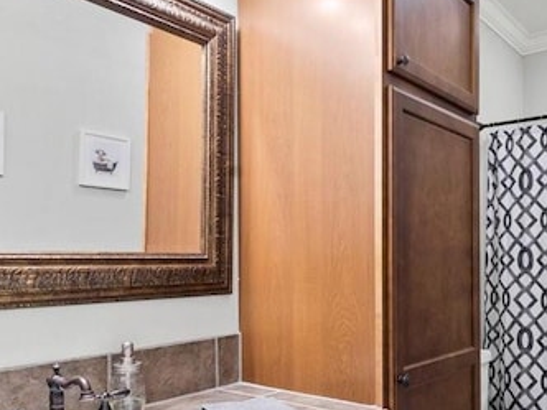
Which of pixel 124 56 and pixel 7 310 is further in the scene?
pixel 124 56

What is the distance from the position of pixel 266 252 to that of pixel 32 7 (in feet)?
2.72

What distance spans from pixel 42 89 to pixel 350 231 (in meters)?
0.80

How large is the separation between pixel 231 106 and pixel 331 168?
423 millimetres

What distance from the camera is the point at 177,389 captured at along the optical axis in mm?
1579

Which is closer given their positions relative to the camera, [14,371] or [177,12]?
[14,371]

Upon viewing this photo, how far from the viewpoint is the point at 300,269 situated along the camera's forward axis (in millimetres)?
1614

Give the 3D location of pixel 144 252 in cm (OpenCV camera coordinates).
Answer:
(-34, 13, 157)

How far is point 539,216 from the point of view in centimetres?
285

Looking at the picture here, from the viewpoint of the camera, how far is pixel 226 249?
175 centimetres

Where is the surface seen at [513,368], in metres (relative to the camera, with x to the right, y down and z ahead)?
(1.24, 0.84, 2.85)

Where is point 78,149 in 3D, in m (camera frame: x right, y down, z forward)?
(-0.47, -0.13, 1.48)

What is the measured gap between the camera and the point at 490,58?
3.30m

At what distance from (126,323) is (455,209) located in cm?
102

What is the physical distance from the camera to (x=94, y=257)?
1.45m

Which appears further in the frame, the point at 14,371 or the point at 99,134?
the point at 99,134

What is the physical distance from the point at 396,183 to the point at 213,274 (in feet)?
1.95

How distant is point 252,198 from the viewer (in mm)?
1766

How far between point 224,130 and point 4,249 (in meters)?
0.71

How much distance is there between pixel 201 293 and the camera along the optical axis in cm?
168

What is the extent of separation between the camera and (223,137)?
177 cm
